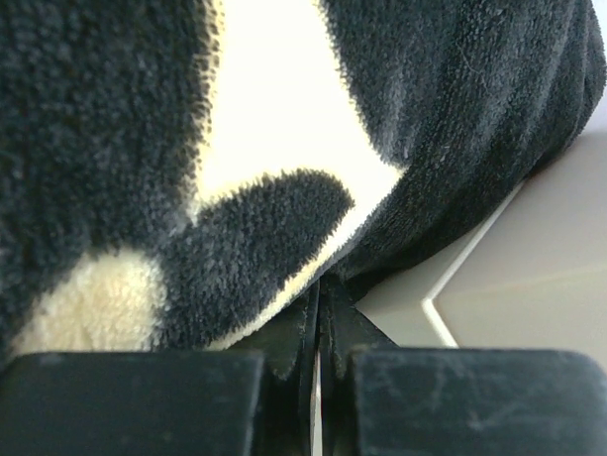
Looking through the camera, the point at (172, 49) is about 4.5 cm away.
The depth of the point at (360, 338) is 8.5 cm.
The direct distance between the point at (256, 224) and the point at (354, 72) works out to 3.1 cm.
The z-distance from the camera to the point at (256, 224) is 6.8 cm.
